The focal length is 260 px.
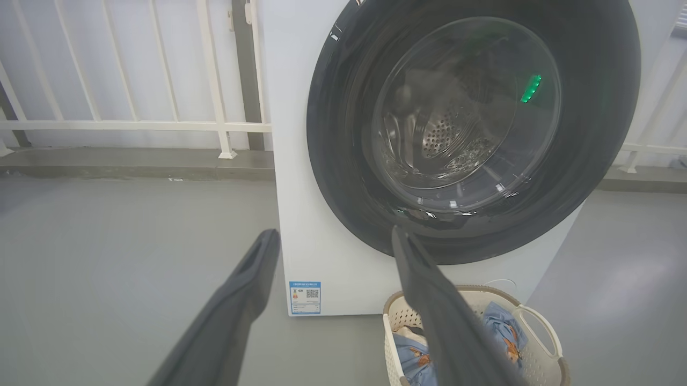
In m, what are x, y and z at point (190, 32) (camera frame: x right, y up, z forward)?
(-0.641, 0.735, 1.061)

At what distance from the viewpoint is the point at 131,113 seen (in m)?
1.216

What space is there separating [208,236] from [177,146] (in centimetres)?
75.0

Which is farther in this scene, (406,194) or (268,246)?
(406,194)

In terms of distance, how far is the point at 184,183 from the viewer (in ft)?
4.125

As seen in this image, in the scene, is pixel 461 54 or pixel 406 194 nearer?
pixel 461 54

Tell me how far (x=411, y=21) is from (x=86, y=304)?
36.97 inches

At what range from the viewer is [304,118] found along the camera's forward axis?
389 mm

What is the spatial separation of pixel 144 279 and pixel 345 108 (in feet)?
2.453

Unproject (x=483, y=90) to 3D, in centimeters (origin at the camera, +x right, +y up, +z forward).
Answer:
(22.7, 19.3, 42.4)

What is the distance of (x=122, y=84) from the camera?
1145 mm

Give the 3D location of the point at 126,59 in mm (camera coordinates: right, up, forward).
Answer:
(-938, 646, 1088)

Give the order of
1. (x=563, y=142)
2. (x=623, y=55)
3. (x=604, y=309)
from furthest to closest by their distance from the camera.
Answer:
(x=604, y=309)
(x=563, y=142)
(x=623, y=55)

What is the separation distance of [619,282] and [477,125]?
819 millimetres

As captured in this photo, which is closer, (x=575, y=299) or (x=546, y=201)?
(x=546, y=201)

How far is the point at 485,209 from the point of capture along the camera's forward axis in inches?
19.00

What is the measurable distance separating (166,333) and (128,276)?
266 mm

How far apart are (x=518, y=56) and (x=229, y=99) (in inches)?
47.53

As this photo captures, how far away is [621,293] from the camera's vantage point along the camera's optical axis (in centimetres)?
76.3

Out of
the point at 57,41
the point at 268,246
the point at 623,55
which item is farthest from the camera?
the point at 57,41

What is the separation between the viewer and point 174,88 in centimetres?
117.6

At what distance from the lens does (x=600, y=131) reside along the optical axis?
1.283 ft

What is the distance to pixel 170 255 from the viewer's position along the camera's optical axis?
81.7 cm
